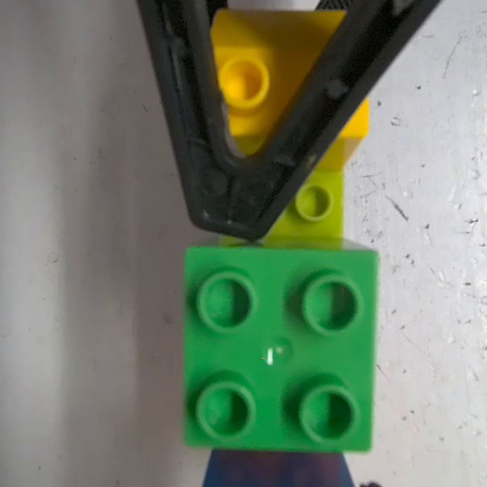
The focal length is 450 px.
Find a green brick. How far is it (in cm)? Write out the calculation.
Position in the image: (281, 307)
Edge pixels: (278, 449), (282, 242)
Size in pixels = √((282 − 278)² + (449 − 242)²) = 207 px
Physical size ≈ 3.5 cm
Depth = focal length × physical size / size in pixels = 450 × 3.5 / 207 = 7.6 cm
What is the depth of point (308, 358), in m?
0.079
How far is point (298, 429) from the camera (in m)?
0.080
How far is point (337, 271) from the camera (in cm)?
7.7
